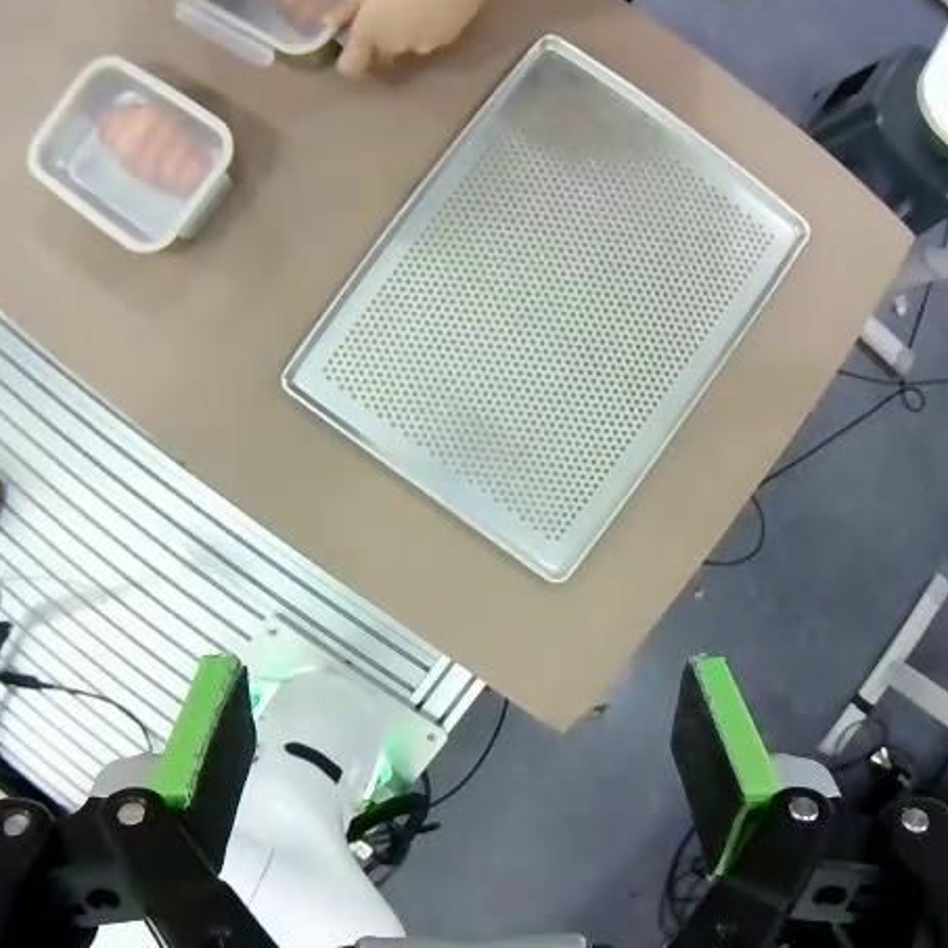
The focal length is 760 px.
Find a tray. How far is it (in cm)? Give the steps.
Pixel: (547, 302)
Opposite edges: (409, 201), (691, 410)
Apparent span = √((691 - 409)² + (410 - 201)²) = 351 px
Physical span ≈ 30.7 cm
Distance = focal length × physical span / apparent span = 760 × 30.7 / 351 = 66.5 cm
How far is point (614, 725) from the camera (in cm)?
160.4
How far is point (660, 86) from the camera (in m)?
0.63
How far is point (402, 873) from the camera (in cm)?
163.0
